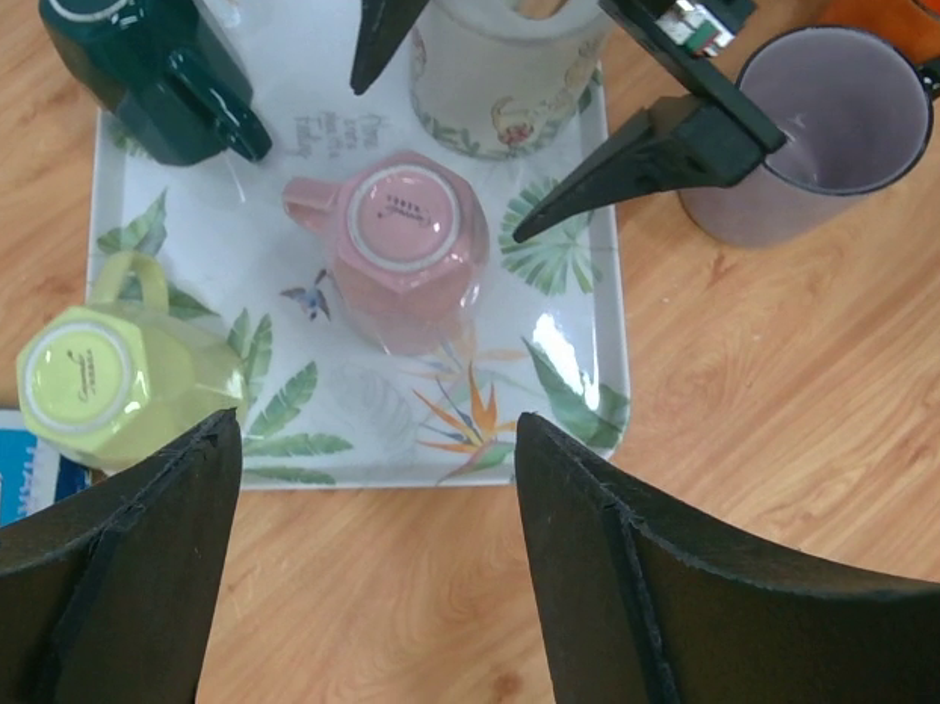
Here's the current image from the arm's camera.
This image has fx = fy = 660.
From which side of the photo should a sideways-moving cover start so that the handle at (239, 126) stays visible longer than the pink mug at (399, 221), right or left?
Right
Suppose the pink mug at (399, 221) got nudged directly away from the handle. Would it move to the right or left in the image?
Right
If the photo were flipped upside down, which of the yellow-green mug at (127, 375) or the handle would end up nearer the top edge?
The yellow-green mug
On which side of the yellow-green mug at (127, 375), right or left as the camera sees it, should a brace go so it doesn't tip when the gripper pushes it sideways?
Left
